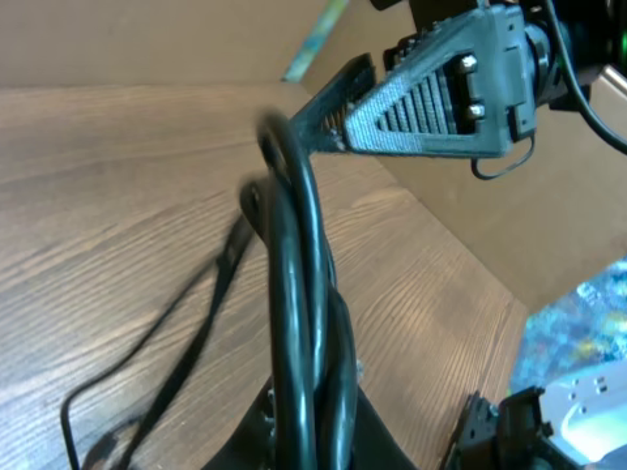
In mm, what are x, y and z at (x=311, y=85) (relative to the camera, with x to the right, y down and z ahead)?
(-5, -391, 1109)

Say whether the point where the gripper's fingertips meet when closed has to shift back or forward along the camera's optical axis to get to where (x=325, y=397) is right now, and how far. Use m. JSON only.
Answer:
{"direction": "back", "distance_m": 0.018}

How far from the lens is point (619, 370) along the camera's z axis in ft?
1.273

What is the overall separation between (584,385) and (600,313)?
0.634m

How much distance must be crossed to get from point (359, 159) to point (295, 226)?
3.107 ft

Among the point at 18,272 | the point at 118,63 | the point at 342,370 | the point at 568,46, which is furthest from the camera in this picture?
the point at 118,63

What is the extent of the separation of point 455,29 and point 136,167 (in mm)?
518

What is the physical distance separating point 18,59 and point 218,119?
1.044ft

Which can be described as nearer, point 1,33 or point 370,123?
point 370,123

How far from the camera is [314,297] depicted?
0.080 m

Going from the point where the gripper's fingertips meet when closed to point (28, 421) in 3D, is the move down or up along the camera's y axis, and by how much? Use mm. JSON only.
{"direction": "down", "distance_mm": 118}

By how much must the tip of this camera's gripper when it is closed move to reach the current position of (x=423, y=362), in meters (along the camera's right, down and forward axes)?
(0.171, 0.164, 0.561)

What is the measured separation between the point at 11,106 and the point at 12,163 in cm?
10.9

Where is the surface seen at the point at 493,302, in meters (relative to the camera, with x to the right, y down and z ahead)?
(0.386, 0.145, 0.905)

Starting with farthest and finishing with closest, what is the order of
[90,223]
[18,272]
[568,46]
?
[90,223] > [18,272] > [568,46]

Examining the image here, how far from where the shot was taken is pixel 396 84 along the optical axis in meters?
0.186

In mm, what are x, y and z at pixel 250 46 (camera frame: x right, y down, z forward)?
(-132, -392, 882)

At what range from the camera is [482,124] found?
0.195 m

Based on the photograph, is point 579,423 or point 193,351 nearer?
point 579,423

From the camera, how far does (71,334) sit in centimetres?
40.8

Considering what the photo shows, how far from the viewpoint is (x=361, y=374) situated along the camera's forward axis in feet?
1.874

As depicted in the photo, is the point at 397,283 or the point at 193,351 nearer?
the point at 193,351

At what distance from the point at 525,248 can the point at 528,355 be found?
0.931 feet

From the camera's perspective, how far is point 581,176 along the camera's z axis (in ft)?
2.772

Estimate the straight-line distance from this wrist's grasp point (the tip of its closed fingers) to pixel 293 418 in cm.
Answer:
2.7

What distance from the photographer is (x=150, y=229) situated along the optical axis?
0.543m

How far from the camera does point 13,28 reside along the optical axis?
0.524 metres
